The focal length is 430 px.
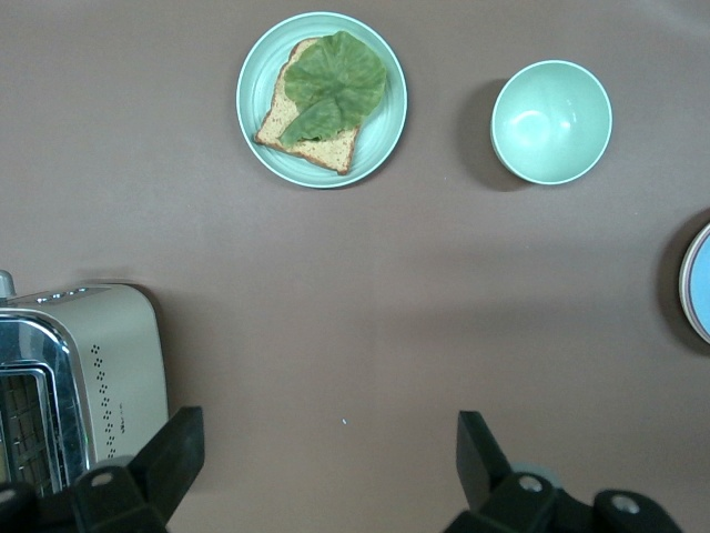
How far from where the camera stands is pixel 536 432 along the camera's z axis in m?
0.57

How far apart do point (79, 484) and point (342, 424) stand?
484 mm

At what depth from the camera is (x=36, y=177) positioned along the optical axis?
0.53 meters

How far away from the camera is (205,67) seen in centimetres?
51.3

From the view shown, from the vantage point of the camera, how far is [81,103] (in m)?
0.52

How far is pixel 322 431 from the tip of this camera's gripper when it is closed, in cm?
42.7

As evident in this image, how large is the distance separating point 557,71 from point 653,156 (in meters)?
0.17

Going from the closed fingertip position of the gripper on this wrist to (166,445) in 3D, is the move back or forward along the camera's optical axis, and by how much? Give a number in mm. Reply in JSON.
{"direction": "back", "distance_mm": 41}

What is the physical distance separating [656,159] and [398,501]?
0.55 m

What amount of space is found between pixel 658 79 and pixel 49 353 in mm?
722

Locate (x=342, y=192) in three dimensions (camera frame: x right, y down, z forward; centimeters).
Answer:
(-2.0, -9.7, 53.0)

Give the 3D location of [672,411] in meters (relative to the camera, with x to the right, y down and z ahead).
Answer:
(0.416, 0.185, 0.564)

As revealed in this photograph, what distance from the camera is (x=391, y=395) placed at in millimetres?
558

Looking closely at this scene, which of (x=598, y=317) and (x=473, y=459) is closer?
(x=473, y=459)

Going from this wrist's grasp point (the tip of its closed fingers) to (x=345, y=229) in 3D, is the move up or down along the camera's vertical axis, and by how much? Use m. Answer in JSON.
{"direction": "up", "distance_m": 0.114}

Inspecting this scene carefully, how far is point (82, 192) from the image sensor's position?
1.731ft

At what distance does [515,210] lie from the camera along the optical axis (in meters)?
0.54

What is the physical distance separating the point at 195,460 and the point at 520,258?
0.48 metres

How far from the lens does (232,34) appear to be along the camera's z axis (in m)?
0.51

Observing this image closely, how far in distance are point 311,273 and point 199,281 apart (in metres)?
0.14

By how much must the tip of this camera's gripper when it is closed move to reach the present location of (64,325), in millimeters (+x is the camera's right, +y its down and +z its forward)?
(-256, -13, 222)

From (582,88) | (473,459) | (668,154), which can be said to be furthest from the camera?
(668,154)

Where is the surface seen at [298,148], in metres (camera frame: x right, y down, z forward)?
(-0.069, -0.143, 0.500)

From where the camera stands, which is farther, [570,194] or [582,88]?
[570,194]

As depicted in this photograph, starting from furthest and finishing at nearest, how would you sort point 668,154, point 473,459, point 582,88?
point 668,154
point 582,88
point 473,459

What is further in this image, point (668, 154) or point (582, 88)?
point (668, 154)

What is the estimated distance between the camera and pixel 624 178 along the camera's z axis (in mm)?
532
